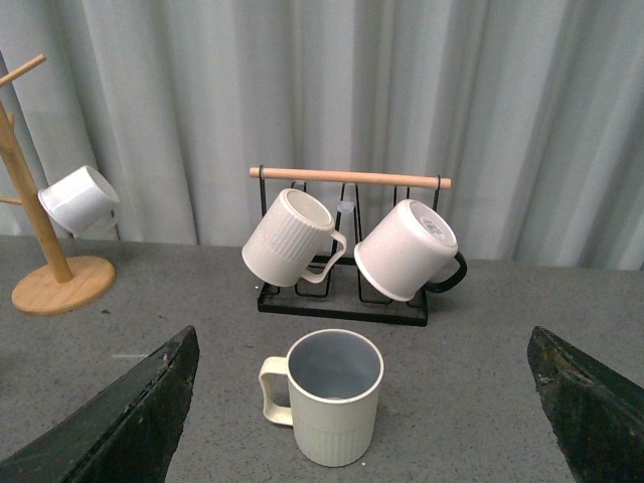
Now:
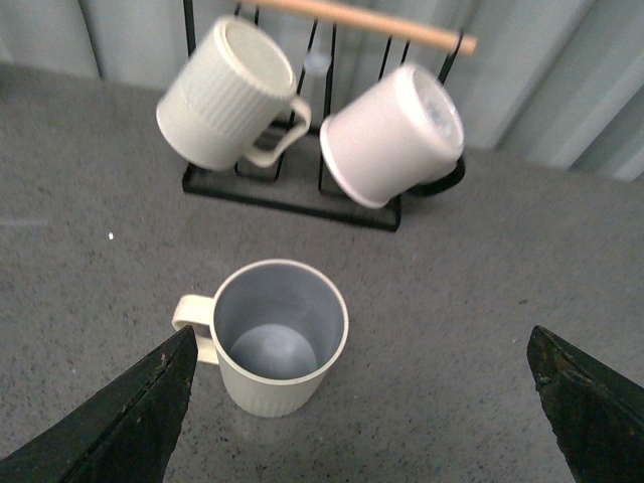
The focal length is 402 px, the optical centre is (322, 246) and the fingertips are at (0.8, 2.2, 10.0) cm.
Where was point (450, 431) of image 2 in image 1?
[494, 478]
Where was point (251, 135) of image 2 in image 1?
[306, 259]
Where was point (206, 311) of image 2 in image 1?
[282, 365]
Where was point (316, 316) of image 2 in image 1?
[362, 376]
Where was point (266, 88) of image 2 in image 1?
[314, 225]
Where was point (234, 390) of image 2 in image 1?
[302, 431]
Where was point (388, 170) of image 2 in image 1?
[405, 269]
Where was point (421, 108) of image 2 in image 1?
[419, 223]
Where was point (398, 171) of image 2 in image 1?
[413, 269]
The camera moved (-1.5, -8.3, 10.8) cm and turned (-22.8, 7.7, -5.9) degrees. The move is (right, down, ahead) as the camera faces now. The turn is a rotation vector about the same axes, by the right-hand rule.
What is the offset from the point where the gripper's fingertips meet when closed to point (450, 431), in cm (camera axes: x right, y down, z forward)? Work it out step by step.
In image 1: (494, 478)
Lens distortion: small
Corrected for the turn = (494, 478) rotated by (22.8, -7.7, 5.9) degrees = (402, 302)
Shift in y = 302 − 431 = -129 px
Pixels from centre = 302 − 246 = 56 px
Depth = (focal length × move down − pixels from centre × move ahead) ÷ shift = (402 × (-8.3) − 56 × 10.8) ÷ (-129) = (-3336.6 − 604.8) ÷ (-129) = -3941.4 ÷ (-129) = 30.6 cm
Right of the camera ≈ 9.8 cm
Down from the camera ≈ 14.2 cm
Offset = (right, down, depth) − fingertips = (9.8, 14.2, 30.6) − (0.8, 2.2, 10.0) = (9.0, 12.0, 20.6) cm
Would closing now pinch that exact spot? no
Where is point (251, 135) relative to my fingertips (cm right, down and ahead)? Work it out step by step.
In image 1: (306, 259)
Lens distortion: small
Corrected for the turn = (306, 259) rotated by (22.8, -7.7, 5.9) degrees = (255, 86)
Shift in y = 86 − 135 = -49 px
Pixels from centre = 86 − 246 = -160 px
Depth = (focal length × move down − pixels from centre × move ahead) ÷ shift = (402 × (-8.3) − (-160) × 10.8) ÷ (-49) = (-3336.6 − (-1728)) ÷ (-49) = -1608.6 ÷ (-49) = 32.8 cm
Right of the camera = (x − centre x) × depth ÷ focal length = (251 − 322) × 32.8 ÷ 402 = -5.8 cm
Down from the camera = (y − centre y) × depth ÷ focal length = (135 − 246) × 32.8 ÷ 402 = -9.1 cm
Offset = (right, down, depth) − fingertips = (-5.8, -9.1, 32.8) − (0.8, 2.2, 10.0) = (-6.6, -11.3, 22.8) cm
Would closing now pinch that exact spot? no
